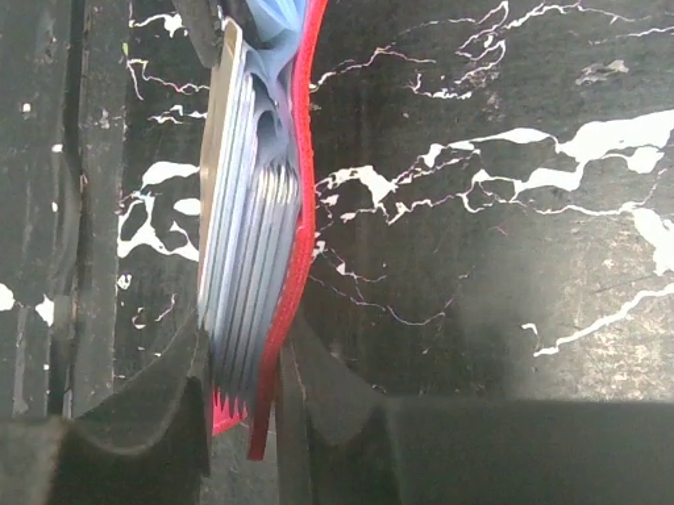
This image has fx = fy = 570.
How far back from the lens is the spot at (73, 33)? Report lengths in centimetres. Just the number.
24.8
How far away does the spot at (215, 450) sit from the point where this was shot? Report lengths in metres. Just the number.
0.208
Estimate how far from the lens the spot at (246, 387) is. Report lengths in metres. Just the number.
0.117
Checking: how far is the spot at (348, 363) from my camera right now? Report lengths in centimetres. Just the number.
19.7
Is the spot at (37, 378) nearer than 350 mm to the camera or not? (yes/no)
Yes.
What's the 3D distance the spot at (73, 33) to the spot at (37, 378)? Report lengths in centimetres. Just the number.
15.9
